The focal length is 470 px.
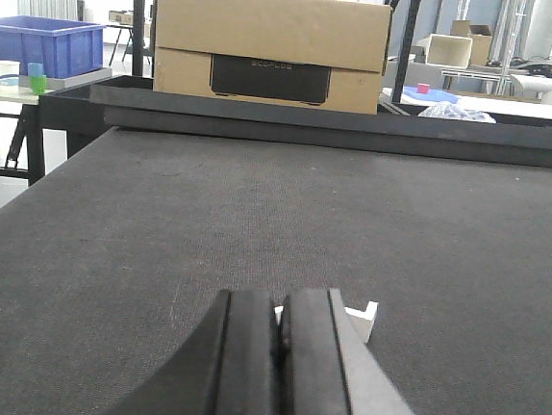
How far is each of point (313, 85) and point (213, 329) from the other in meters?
0.90

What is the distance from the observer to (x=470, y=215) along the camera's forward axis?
68.9 centimetres

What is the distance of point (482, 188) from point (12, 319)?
2.380ft

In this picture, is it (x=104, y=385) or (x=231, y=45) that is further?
(x=231, y=45)

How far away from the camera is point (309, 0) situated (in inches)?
35.73

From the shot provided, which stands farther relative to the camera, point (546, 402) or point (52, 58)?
point (52, 58)

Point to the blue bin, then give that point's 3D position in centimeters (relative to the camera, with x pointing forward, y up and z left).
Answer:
(39, 44), at (139.2, 48.3, 70.0)

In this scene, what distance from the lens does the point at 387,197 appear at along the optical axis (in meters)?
0.72

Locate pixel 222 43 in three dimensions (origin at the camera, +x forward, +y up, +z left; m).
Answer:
(0.907, 0.317, 0.103)

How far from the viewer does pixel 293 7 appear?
35.21 inches

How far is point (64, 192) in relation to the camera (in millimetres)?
612

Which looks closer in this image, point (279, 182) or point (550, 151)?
point (279, 182)

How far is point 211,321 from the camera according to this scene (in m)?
0.10

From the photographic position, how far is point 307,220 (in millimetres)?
605

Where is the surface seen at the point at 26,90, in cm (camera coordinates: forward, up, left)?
(133.1, 33.2, 70.5)

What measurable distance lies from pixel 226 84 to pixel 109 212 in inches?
17.98

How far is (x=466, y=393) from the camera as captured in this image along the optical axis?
0.35m

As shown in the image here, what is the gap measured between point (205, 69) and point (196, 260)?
1.808 feet
